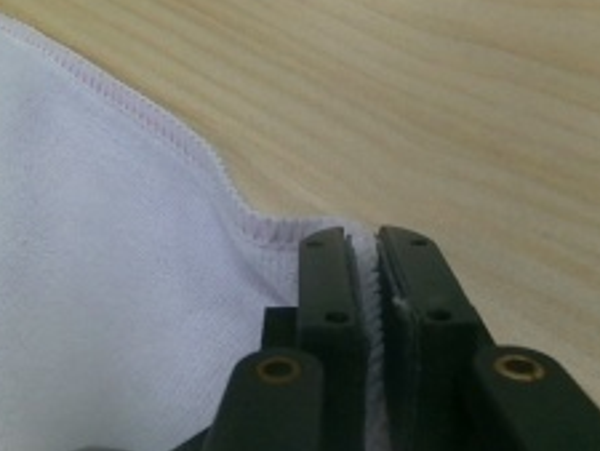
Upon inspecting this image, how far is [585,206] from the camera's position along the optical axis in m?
0.12

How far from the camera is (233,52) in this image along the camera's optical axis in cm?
15.3

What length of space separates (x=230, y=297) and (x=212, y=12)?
0.09 meters

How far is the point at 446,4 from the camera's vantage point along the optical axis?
5.91 inches

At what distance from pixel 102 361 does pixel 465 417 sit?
6.3 cm

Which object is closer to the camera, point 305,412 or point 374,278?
point 305,412

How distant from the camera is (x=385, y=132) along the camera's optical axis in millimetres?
135

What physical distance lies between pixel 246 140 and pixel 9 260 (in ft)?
0.19

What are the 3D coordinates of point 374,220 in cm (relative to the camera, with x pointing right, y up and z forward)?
(1.6, 0.1, 12.6)

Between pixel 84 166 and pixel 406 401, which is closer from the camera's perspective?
pixel 406 401

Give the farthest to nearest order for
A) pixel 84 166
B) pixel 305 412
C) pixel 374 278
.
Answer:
pixel 84 166
pixel 374 278
pixel 305 412

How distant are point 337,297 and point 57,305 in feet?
0.20

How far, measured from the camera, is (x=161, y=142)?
0.427ft

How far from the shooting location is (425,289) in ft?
0.26

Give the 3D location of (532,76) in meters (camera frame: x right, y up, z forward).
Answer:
(0.055, 0.035, 0.136)

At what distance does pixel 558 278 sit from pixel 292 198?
58 millimetres

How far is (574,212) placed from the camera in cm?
12.0

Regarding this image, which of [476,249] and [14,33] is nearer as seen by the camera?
[476,249]

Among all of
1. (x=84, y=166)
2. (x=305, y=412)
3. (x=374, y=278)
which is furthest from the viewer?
(x=84, y=166)

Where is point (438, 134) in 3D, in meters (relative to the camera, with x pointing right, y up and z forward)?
(0.032, 0.021, 0.133)

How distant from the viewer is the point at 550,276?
114mm

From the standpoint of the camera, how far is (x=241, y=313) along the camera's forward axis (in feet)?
0.33
